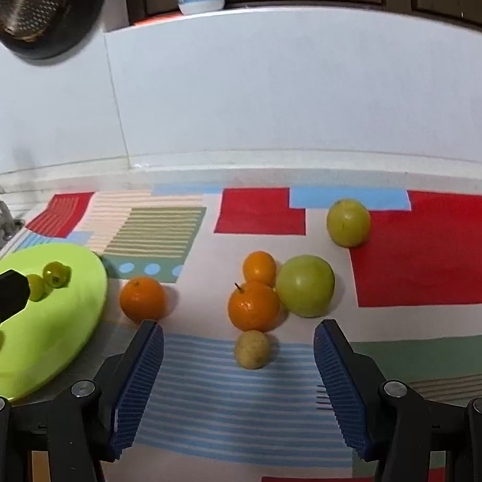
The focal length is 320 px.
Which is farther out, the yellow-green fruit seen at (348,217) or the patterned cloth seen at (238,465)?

the yellow-green fruit

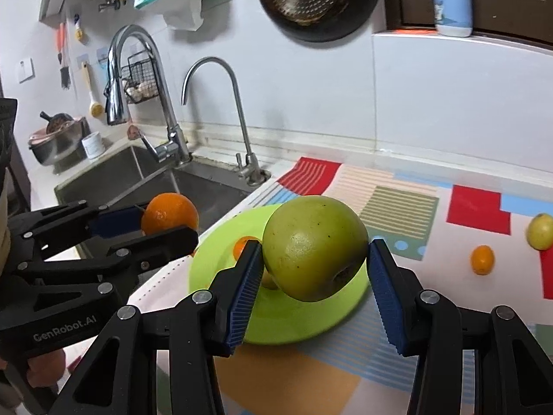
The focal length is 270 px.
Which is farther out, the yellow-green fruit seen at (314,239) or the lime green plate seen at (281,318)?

the lime green plate

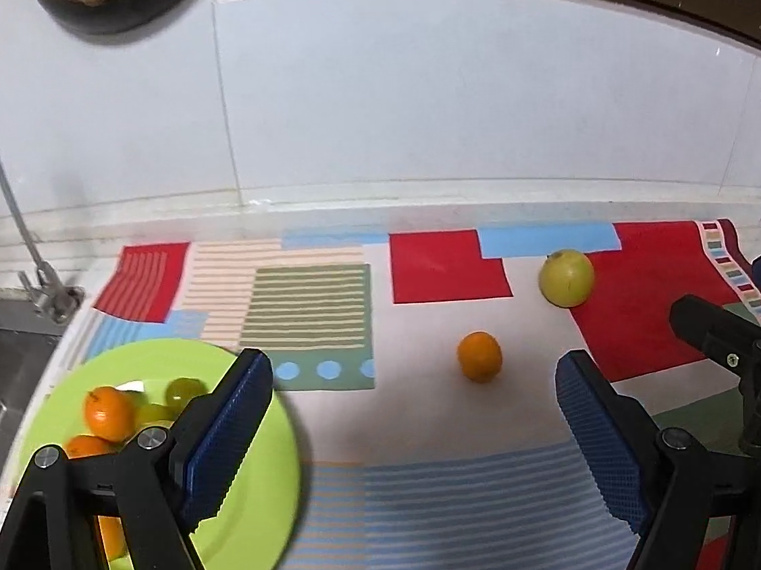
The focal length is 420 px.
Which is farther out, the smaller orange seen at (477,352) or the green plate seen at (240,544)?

the smaller orange

